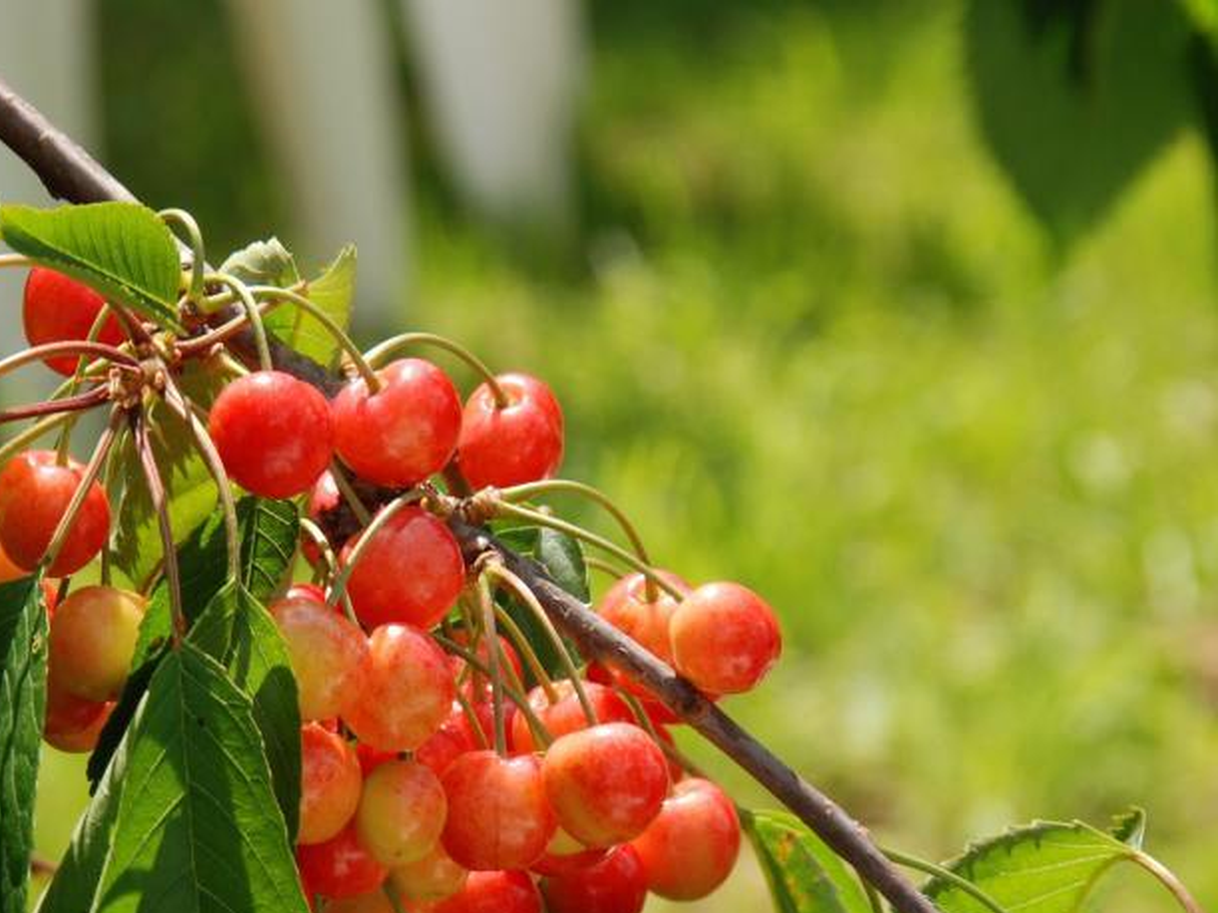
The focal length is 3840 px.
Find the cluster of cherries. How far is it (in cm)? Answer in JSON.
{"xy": [403, 690], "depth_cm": 49.3}
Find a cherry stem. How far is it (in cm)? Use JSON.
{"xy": [443, 347], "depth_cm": 53.4}
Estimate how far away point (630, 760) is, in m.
0.50
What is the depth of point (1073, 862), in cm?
55.6
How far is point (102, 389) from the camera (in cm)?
50.7
